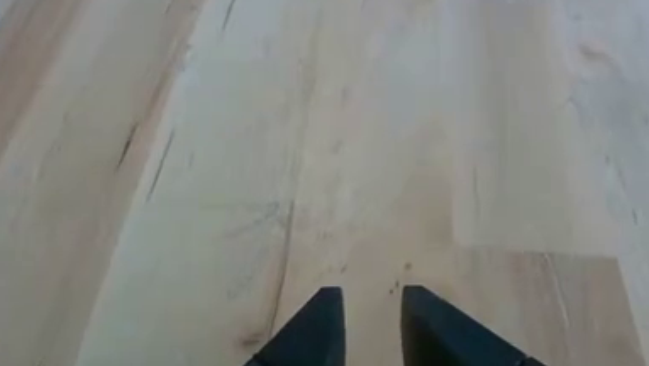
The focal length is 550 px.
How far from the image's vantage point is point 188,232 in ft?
0.492

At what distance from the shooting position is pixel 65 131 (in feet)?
0.571

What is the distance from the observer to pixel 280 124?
0.176m

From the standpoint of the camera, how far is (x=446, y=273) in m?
0.142

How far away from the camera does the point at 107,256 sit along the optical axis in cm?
14.5

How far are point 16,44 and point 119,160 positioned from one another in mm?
74

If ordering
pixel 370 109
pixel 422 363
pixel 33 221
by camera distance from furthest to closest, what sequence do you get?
pixel 370 109
pixel 33 221
pixel 422 363

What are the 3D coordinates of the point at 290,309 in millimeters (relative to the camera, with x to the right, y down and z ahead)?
(-8, 31, 135)

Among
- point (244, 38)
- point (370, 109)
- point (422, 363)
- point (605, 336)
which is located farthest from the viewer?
point (244, 38)

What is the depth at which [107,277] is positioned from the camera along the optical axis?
0.141m

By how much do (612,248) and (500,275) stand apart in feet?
0.109

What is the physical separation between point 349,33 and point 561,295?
11.9cm

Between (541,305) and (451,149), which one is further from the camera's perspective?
(451,149)

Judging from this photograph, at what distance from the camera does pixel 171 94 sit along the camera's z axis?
0.608 feet

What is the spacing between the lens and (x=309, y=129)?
0.575 feet

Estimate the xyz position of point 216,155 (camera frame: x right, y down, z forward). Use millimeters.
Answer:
(-32, -8, 168)

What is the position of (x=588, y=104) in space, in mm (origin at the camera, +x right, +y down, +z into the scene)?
(87, -26, 183)

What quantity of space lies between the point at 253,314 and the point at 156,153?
0.205 feet

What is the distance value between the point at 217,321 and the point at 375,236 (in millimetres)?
47

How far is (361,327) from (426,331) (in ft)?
0.153

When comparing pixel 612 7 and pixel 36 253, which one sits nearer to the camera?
pixel 36 253

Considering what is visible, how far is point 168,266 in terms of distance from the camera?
14.3 cm

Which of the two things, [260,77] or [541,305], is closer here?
[541,305]
